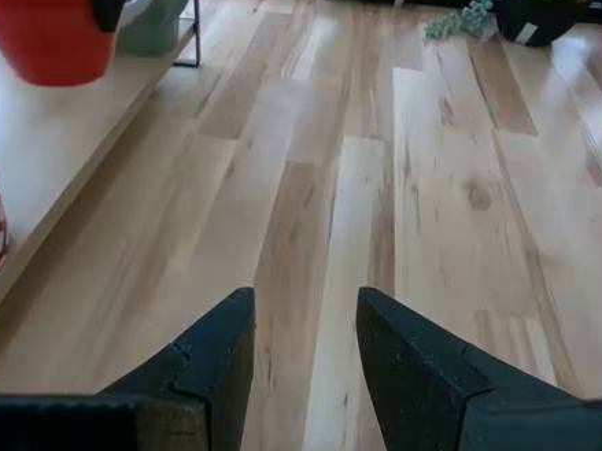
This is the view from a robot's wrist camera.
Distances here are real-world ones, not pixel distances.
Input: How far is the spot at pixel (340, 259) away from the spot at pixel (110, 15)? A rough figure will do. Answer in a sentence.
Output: Taking depth into account, the spot at pixel (340, 259) and the spot at pixel (110, 15) are 0.20 m apart.
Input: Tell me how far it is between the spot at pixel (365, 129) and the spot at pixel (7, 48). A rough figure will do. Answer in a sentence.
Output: The 3D distance between the spot at pixel (365, 129) and the spot at pixel (7, 48) comes to 0.28 m.
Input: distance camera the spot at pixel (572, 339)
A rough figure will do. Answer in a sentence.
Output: The spot at pixel (572, 339) is at a depth of 0.27 m.
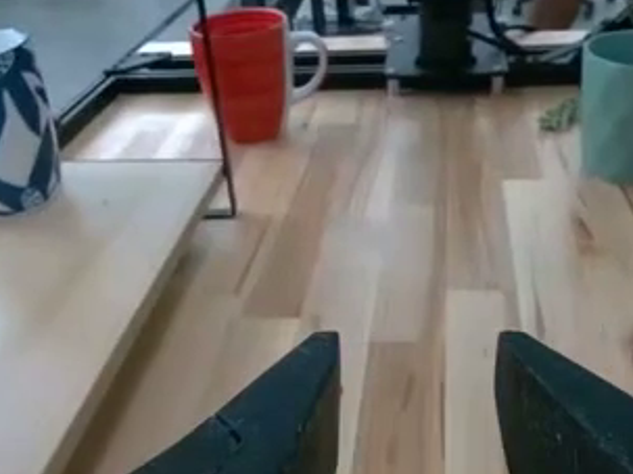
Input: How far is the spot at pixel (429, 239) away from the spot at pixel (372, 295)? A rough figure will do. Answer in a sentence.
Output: Taking depth into account, the spot at pixel (429, 239) and the spot at pixel (372, 295) are 0.07 m apart.
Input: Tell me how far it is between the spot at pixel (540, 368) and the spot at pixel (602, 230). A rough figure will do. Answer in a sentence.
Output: The 3D distance between the spot at pixel (540, 368) and the spot at pixel (602, 230) comes to 0.41 m.
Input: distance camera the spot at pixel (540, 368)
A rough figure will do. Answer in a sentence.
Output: The spot at pixel (540, 368) is at a depth of 0.09 m.
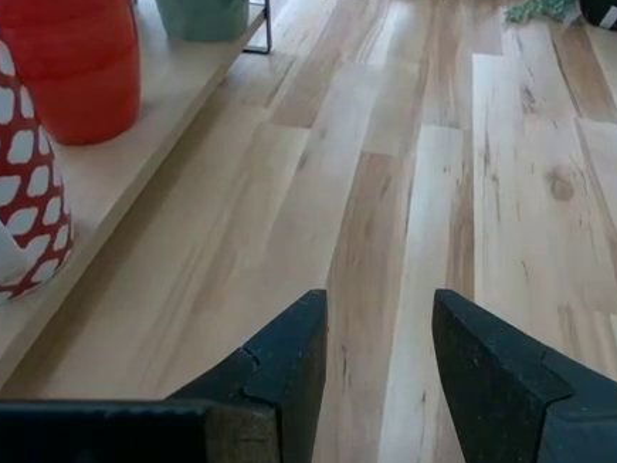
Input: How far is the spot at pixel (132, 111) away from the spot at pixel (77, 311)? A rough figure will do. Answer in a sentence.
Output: Taking depth into account, the spot at pixel (132, 111) and the spot at pixel (77, 311) are 0.13 m apart.
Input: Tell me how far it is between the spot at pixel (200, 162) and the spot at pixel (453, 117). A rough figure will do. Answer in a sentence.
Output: The 3D distance between the spot at pixel (200, 162) and the spot at pixel (453, 117) comes to 0.21 m.
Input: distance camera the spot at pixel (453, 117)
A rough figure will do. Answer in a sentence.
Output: The spot at pixel (453, 117) is at a depth of 0.39 m.
